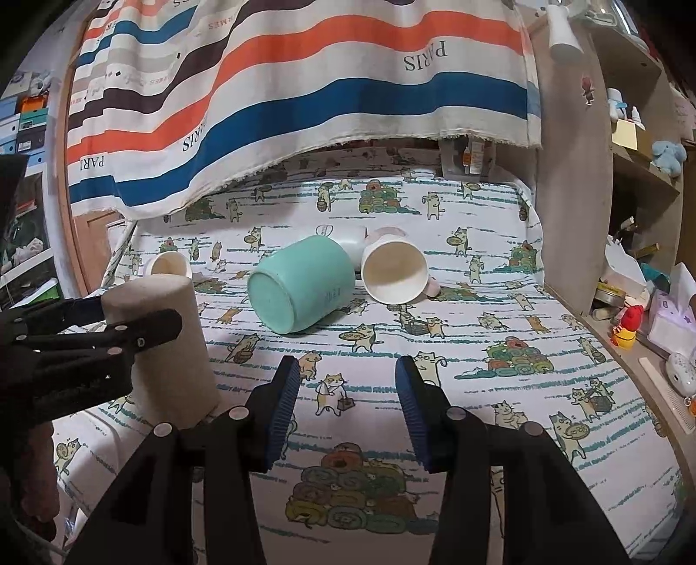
Question: Of left or right, which half of the picture lacks the white cup near x=170, y=261?
a: left
b: right
Answer: b

Question: If each half of the frame held a separate inventory, which half's inventory, left or right, would be missing the white cup near x=170, y=261?
a: right
b: left
Answer: a

Question: Which wording, closer to or farther from, turns 'the white cup near x=170, y=261 is ___ the lens than the teal mug near x=305, y=281' into a correct statement?
a: closer to
b: farther from
Answer: b

